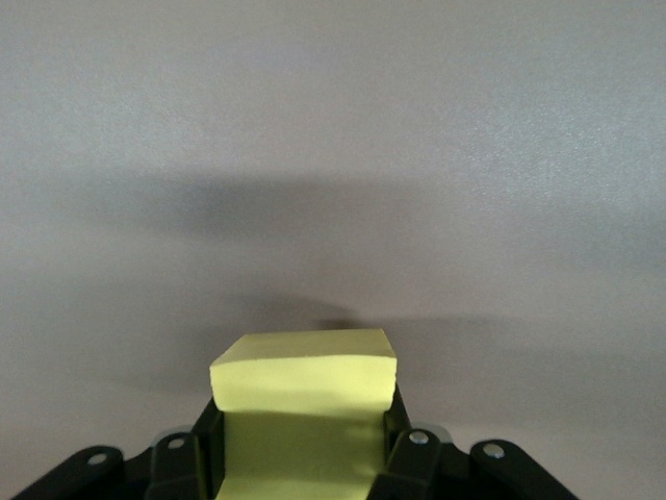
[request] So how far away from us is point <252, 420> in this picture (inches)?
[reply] About 5.2 inches.
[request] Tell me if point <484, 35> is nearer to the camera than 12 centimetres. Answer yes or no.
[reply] No.
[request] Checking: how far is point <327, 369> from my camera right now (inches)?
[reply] About 5.1 inches.
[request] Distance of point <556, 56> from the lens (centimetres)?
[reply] About 18.4 centimetres.
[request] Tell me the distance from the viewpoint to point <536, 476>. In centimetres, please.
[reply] About 9.5 centimetres.
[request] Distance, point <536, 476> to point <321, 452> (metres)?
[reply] About 0.064 metres.
